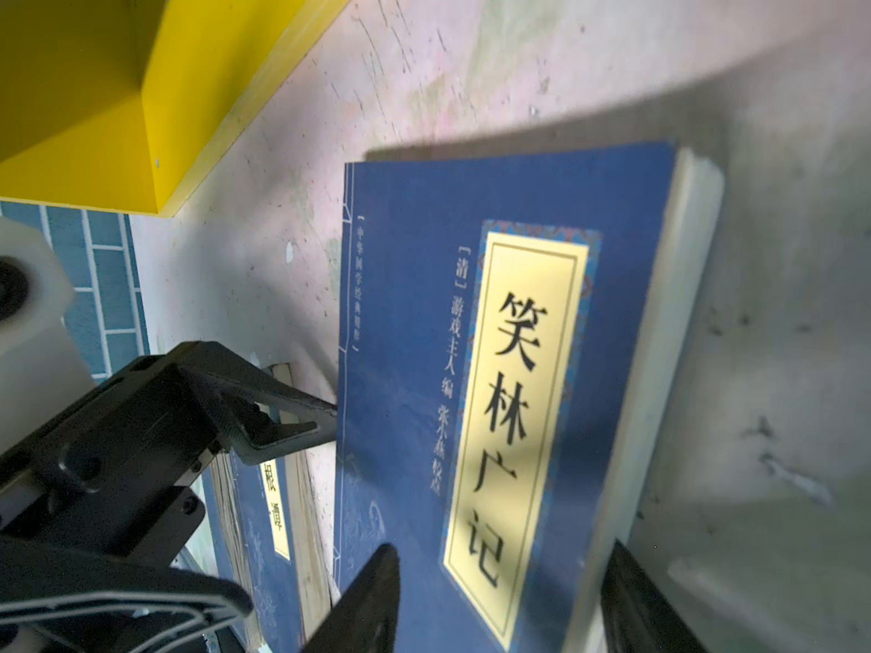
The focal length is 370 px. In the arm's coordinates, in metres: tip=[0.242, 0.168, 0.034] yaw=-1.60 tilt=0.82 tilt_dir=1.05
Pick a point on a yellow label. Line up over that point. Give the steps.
Yellow label: pixel (526, 431)
Spot straight below the gripper: (487, 561)
Gap right in the picture: about 0.013 m
Gap up in the picture: about 0.034 m
Picture right, in the arm's axes = (cos(yaw), sin(yaw)) = (cos(-1.60), sin(-1.60)) = (-0.029, -1.000)
Picture up, in the arm's axes = (-sin(yaw), cos(yaw)) = (1.000, -0.029)
Move = gap right * picture right + gap up * picture up = 0.013 * (-0.029, -1.000) + 0.034 * (1.000, -0.029) = (0.034, -0.014) m
Target = tip + move = (0.242, 0.168) + (0.034, -0.014) = (0.276, 0.154) m
Length of the move = sqrt(0.034^2 + (-0.014)^2) = 0.037 m
Lined up to begin with (within 0.02 m)? 0.037 >= 0.02, so no
